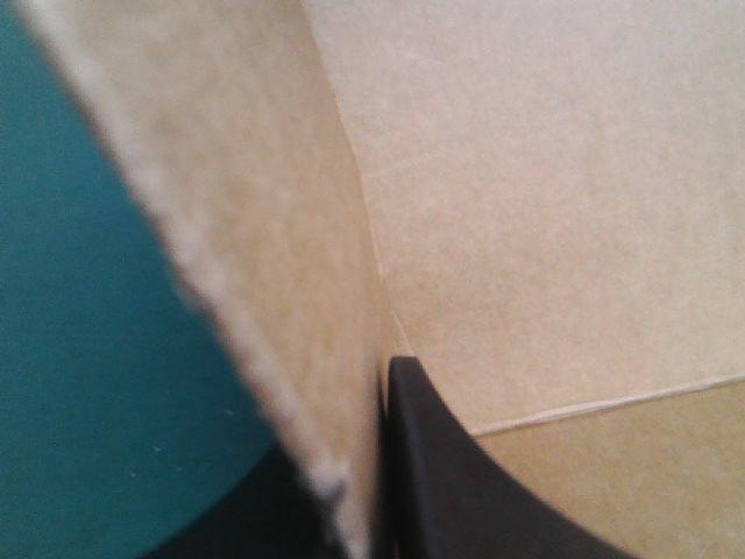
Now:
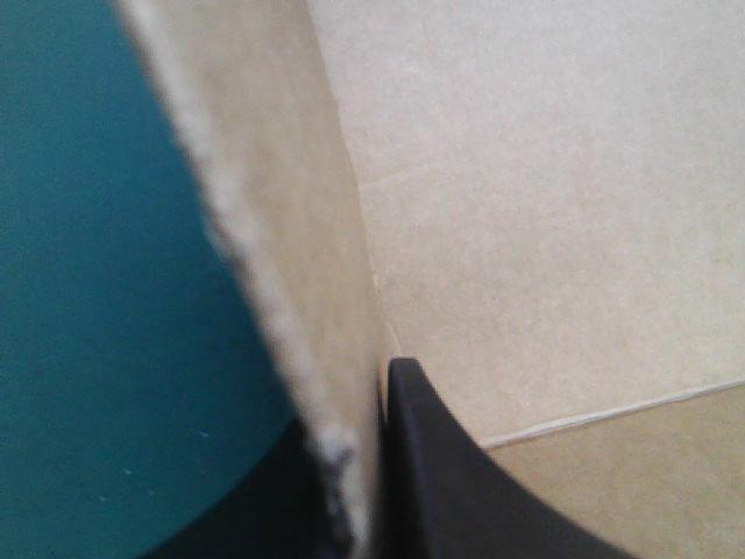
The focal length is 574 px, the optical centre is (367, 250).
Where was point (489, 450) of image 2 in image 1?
[496, 429]
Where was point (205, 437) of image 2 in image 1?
[233, 420]
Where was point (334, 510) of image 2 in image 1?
on the gripper
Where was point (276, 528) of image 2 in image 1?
on the gripper
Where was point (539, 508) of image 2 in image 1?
on the gripper
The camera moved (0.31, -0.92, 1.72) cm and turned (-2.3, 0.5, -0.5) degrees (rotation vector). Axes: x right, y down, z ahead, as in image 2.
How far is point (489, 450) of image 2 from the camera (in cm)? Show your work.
Same point in image 1: (496, 429)
Lens distortion: small
Corrected for the turn = (496, 429) rotated by (2.3, -0.5, 0.5) degrees = (488, 405)
Shift in y = 405 - 450 = -45 px
Pixels from centre = 405 - 250 = 155 px
Depth = (focal length × move down - pixels from centre × move ahead) / shift = (574 × (-0.92) - 155 × 1.72) / (-45) = (-528.08 - 266.6) / (-45) = -794.68 / (-45) = 17.7 cm
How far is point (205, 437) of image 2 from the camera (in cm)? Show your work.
Same point in image 1: (233, 420)
Lens distortion: small
Corrected for the turn = (233, 420) rotated by (2.3, -0.5, 0.5) degrees = (228, 394)
Shift in y = 394 - 437 = -43 px
Pixels from centre = 394 - 250 = 144 px
Depth = (focal length × move down - pixels from centre × move ahead) / shift = (574 × (-0.92) - 144 × 1.72) / (-43) = (-528.08 - 247.68) / (-43) = -775.76 / (-43) = 18.0 cm
